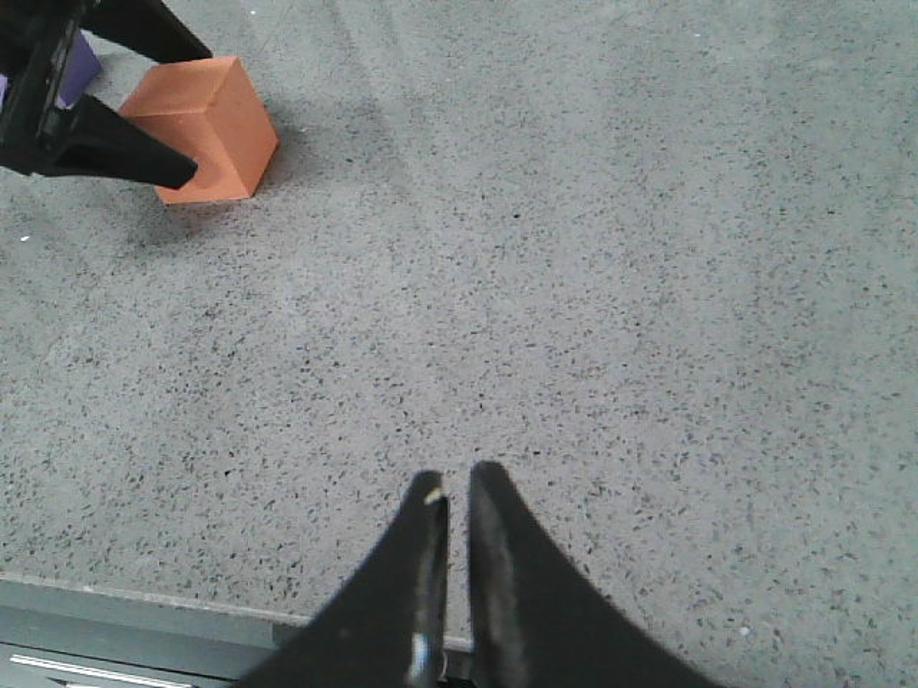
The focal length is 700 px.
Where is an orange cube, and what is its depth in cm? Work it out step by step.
Pixel: (198, 106)
Opposite edges: (171, 63), (233, 198)
Size in pixels = sqrt((233 - 171)**2 + (198 - 63)**2) = 149 px
Real size ~ 8.8 cm
Depth = focal length * real size / size in pixels = 700 * 8.8 / 149 = 41.3 cm
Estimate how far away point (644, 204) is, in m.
0.361
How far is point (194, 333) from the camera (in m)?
0.365
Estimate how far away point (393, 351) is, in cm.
32.8
